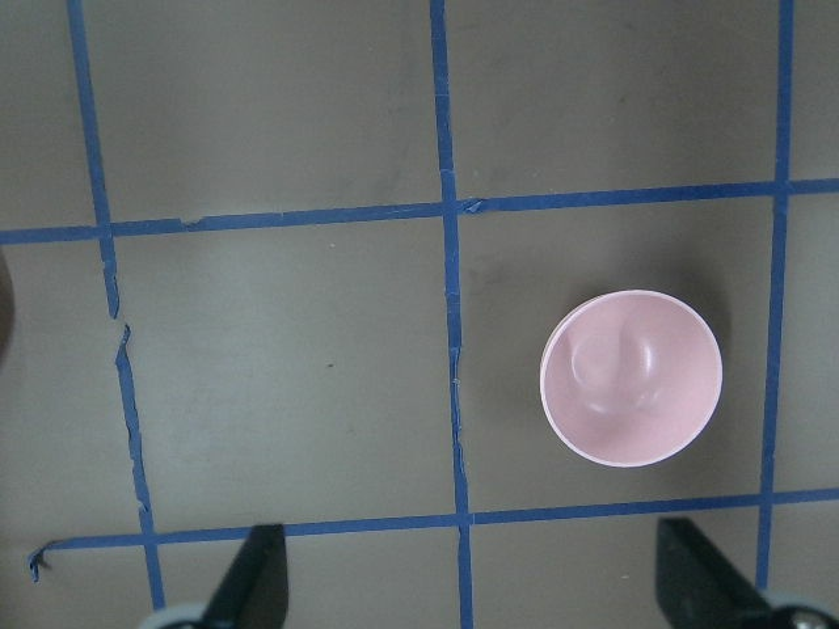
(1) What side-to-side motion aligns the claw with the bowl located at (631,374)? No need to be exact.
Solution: Maybe 14 centimeters right.
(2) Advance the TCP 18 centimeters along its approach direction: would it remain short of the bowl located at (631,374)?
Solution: yes
